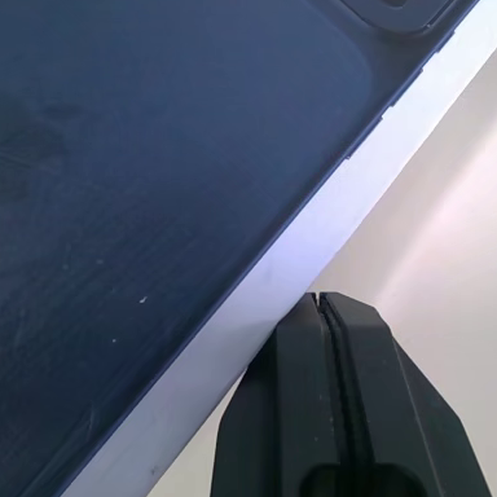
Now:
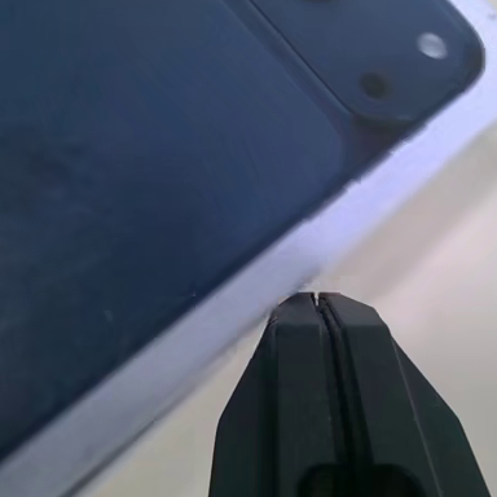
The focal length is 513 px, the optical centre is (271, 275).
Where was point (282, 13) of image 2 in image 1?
out of view
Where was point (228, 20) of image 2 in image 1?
out of view
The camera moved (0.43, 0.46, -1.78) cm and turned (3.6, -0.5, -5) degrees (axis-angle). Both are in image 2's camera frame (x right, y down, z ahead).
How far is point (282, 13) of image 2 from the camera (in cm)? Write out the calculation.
Same point in image 1: out of view, so can't triangulate
Estimated depth ≈ 11.3 cm
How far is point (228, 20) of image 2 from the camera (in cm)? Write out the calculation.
Same point in image 1: out of view, so can't triangulate
Estimated depth ≈ 11.0 cm
